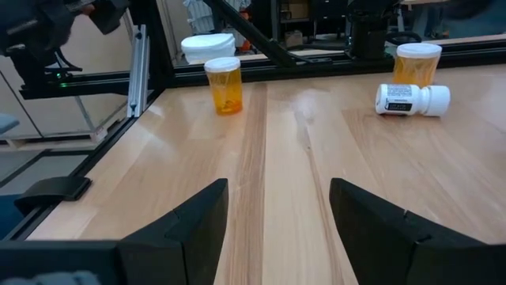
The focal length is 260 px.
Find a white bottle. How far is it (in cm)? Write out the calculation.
Location: (401, 99)
Opposite edges: (412, 114), (413, 85)
Apparent size = √((413 − 412)² + (114 − 85)²) = 29 px
Actual size ≈ 3.2 cm
Depth = focal length × actual size / apparent size = 260 × 3.2 / 29 = 28.7 cm
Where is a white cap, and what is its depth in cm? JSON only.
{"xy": [412, 51], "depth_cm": 29.2}
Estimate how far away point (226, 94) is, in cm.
33.5
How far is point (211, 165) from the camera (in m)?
0.254
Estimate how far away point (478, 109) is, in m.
0.295
